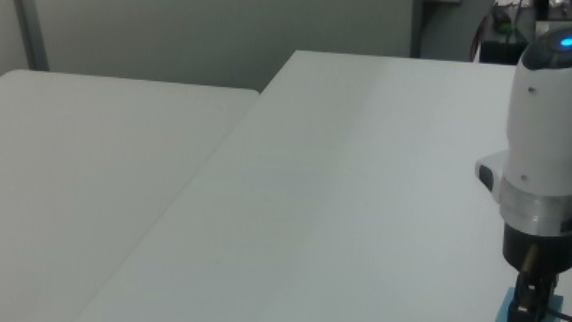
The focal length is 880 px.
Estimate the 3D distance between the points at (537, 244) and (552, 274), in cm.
3.5
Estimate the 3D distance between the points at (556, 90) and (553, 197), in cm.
10.7
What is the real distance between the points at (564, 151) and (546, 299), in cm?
18.9
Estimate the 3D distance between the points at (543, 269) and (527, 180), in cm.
10.5
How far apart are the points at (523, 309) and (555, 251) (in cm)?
6.5
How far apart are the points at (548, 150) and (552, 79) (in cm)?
6.5
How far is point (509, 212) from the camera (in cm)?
84.6
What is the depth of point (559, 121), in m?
0.75
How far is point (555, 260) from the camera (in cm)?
85.8
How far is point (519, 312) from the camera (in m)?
0.88
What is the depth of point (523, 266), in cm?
87.5
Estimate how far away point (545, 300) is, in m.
0.90
